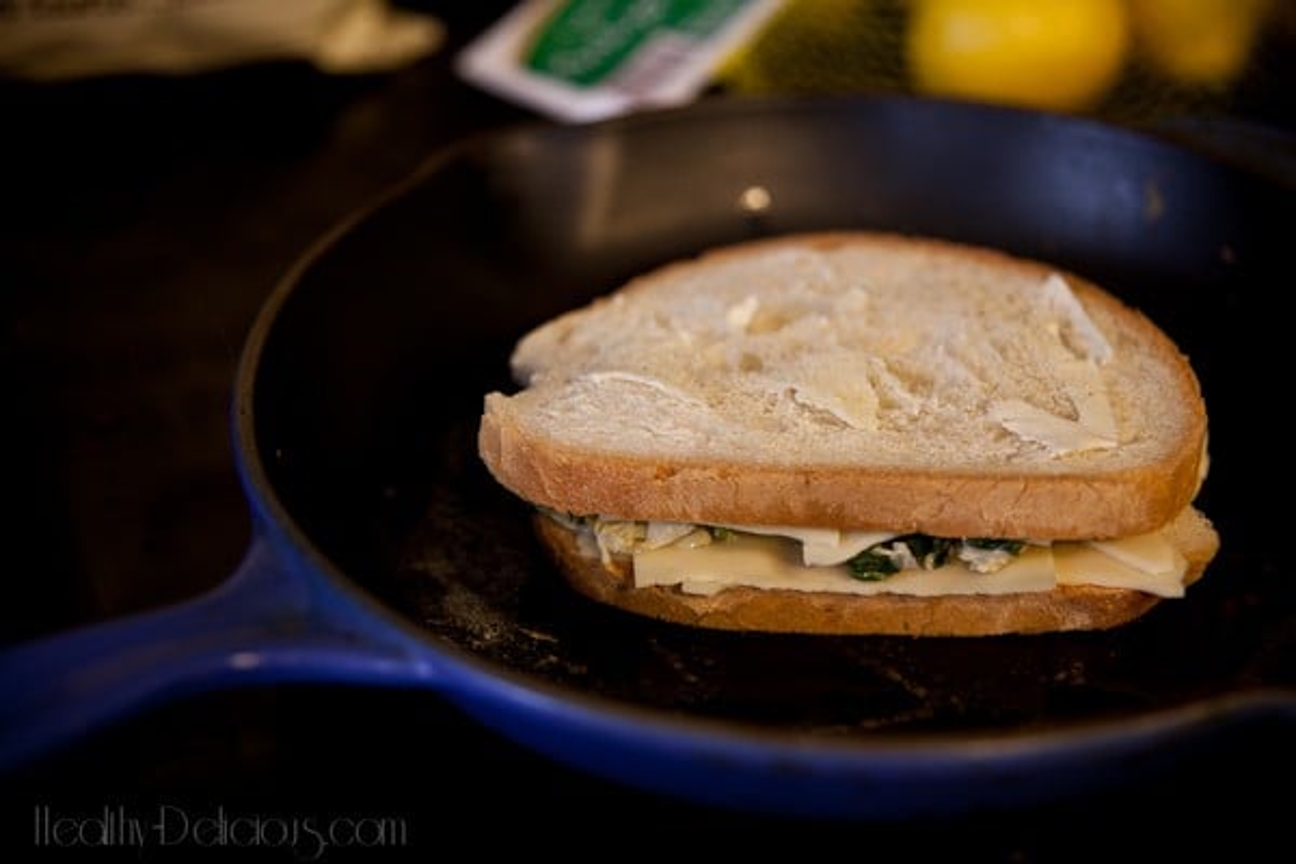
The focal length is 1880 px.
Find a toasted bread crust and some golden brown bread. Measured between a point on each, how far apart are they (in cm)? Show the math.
Toasted bread crust: pixel (873, 487), depth ~ 35.5 cm
Golden brown bread: pixel (860, 426), depth ~ 36.7 cm
Gap in the image plane ~ 1.1 cm
Depth gap = 36.7 - 35.5 = 1.2 cm
Distance = sqrt(gap in the image plane**2 + depth gap**2) = sqrt(1.1**2 + 1.2**2) = 1.6 cm
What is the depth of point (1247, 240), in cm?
41.9
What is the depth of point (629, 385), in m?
0.390
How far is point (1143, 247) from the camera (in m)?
0.434
